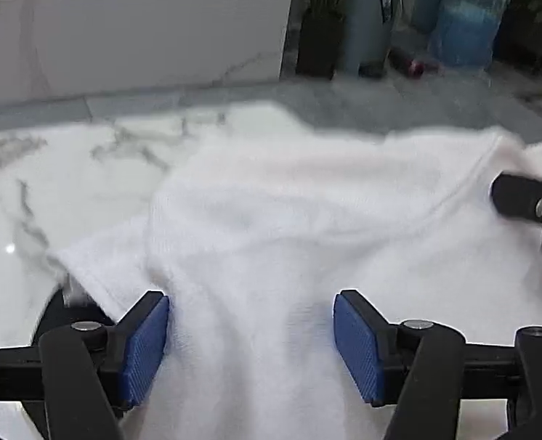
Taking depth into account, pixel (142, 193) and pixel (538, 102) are 2.0 meters apart.
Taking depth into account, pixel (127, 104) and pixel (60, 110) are 0.2 meters apart.
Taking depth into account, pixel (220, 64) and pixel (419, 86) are 0.7 meters apart.
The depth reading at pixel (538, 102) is 1.9 meters.
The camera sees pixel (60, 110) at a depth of 1.3 meters.
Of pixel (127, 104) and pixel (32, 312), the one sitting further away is pixel (127, 104).
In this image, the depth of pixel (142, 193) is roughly 0.4 meters.
